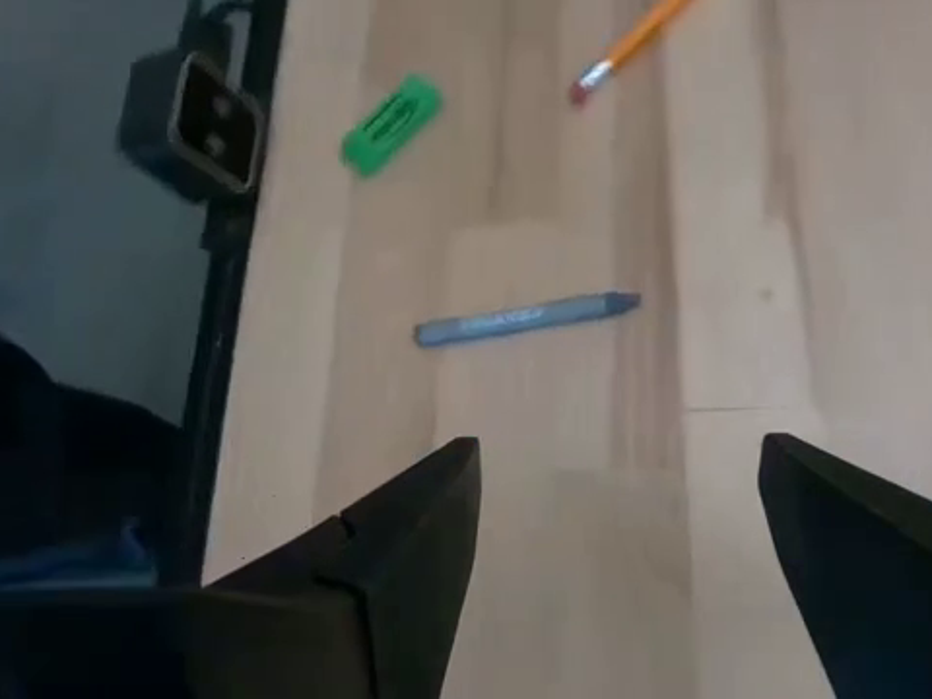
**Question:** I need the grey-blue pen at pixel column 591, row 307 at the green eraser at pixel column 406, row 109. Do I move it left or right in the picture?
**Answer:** left

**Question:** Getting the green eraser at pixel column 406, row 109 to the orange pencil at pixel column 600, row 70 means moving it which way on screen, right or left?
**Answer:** right

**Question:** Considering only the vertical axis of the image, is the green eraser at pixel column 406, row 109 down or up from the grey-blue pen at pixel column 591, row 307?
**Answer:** up

